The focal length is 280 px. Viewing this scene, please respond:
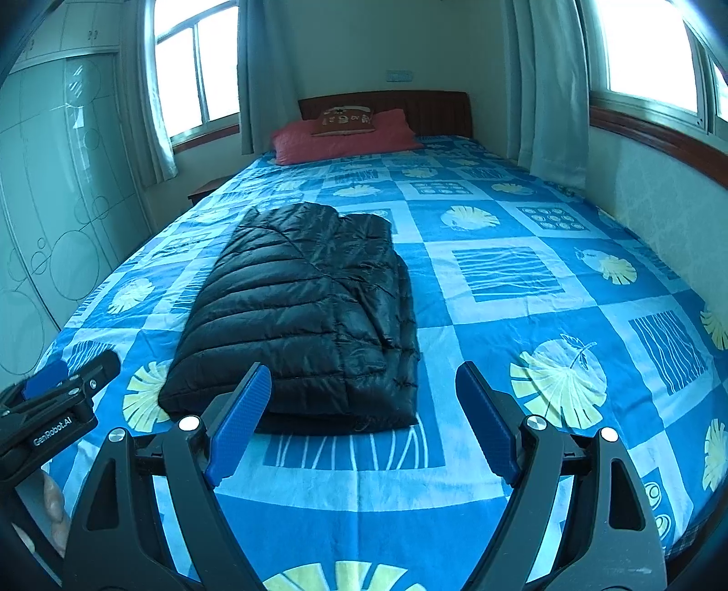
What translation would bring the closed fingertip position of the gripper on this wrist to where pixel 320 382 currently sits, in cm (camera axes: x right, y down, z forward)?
(-3.4, 2.6, 6.9)

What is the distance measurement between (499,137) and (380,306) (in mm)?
1424

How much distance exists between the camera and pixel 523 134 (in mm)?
769

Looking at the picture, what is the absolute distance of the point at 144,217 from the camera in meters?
1.918

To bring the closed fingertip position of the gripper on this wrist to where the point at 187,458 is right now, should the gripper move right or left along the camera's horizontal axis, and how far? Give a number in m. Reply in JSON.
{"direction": "left", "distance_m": 0.047}

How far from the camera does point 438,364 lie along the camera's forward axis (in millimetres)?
299

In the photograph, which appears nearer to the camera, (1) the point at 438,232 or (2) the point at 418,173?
(1) the point at 438,232

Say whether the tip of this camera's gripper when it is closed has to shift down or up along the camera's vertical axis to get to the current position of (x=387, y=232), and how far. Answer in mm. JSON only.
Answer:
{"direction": "up", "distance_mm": 121}

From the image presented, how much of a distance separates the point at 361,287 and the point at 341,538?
224mm

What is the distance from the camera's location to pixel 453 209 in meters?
0.636

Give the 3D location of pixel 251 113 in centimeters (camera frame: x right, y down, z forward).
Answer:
(-74.5, -120.0, 145.3)

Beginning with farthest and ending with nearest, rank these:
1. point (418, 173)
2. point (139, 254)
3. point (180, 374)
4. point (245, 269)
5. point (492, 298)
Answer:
point (418, 173) > point (139, 254) > point (492, 298) > point (245, 269) > point (180, 374)

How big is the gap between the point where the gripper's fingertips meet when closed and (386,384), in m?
0.088

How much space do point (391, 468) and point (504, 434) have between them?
0.172m

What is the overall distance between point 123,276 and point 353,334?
70.1 centimetres

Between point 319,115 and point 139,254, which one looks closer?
point 139,254

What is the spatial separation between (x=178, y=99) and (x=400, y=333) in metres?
2.538

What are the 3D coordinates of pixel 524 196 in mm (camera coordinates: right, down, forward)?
(473, -296, 700)

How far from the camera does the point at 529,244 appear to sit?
48.0 cm

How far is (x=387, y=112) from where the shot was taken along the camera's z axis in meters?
1.460

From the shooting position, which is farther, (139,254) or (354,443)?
(139,254)

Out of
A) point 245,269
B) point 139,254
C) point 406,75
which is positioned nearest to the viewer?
point 245,269

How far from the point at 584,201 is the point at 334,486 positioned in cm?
94.2

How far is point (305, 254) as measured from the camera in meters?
0.320

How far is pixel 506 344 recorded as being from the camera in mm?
307

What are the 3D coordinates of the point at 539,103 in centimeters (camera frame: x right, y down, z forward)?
(52.0, -57.3, 56.8)

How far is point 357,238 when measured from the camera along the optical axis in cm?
35.6
